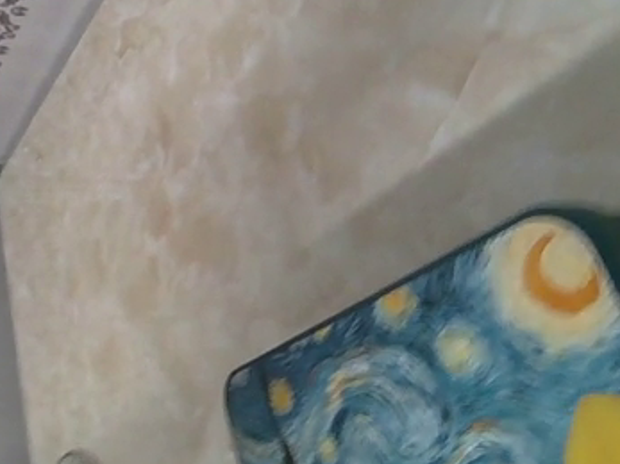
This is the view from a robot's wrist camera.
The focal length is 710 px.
Prompt: Tell me how far into the scene the starry-night painted box at pixel x=467, y=445 sits, measured from the camera. In mm, please. Leave out the unit.
Response: 190

Prompt: What's the left-right and up-down distance between where the gripper is pointing and the starry-night painted box at pixel x=467, y=445? In mm, please.
Response: right by 68, down by 79

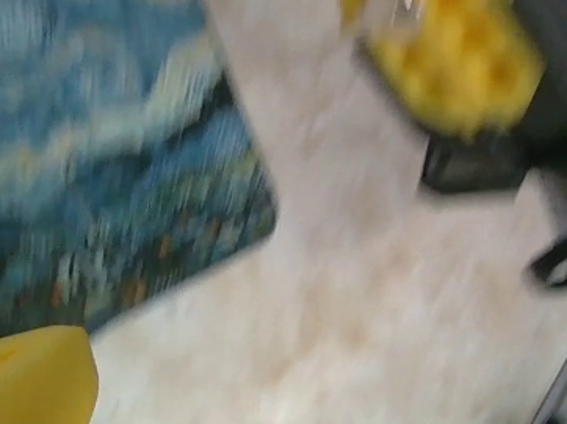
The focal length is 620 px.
Prompt: Tell me how far into the scene the box lid at pixel x=39, y=133 sits, measured from the camera. In mm, please. Leave out the unit.
Response: 168

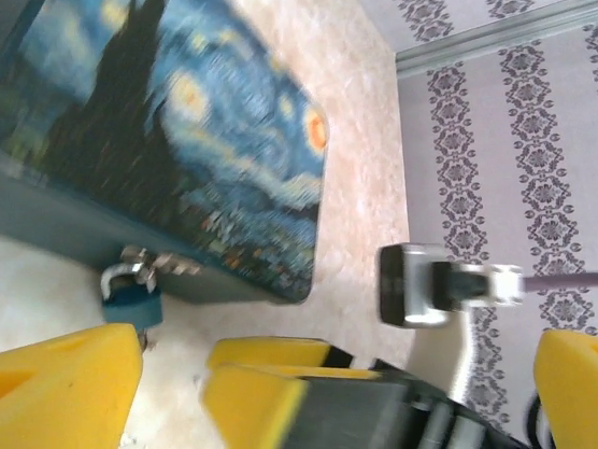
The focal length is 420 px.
Prompt: Tell me how far into the scene the tiny teal padlock at pixel x=136, y=305 sits, measured from the camera. In mm, please. Leave out the unit.
Response: 194

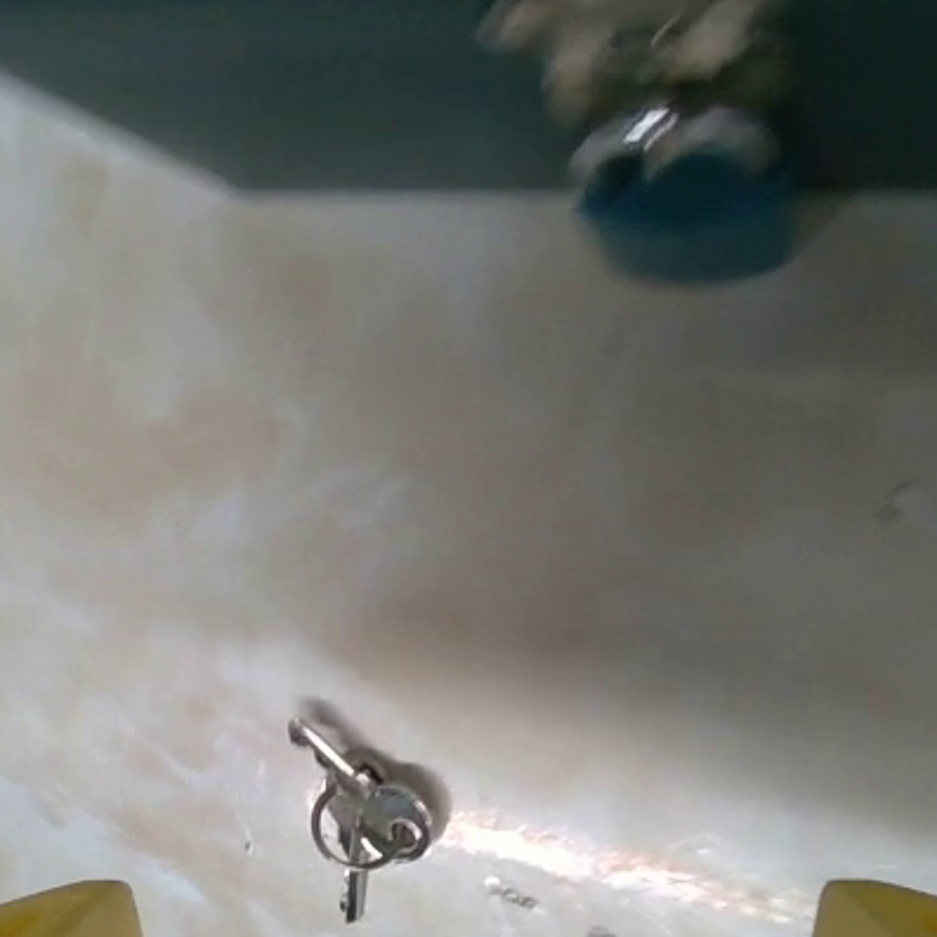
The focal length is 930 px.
Prompt: Tell me how far into the scene the key at pixel x=383, y=817 sits, measured from the camera. In mm, please. Leave out the unit.
Response: 154

